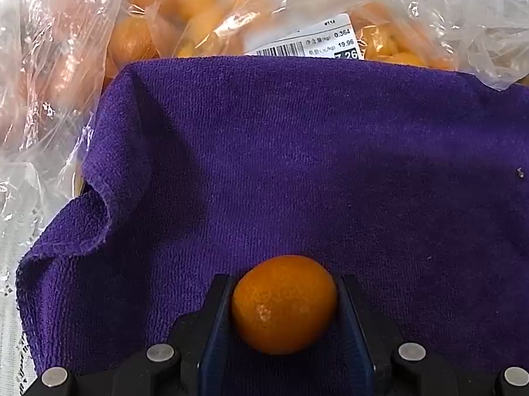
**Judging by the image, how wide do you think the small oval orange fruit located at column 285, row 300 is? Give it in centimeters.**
3.3 centimeters

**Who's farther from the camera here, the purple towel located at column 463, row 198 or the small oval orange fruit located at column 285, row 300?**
the purple towel

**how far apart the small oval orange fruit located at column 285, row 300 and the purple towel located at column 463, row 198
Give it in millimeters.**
106 millimeters

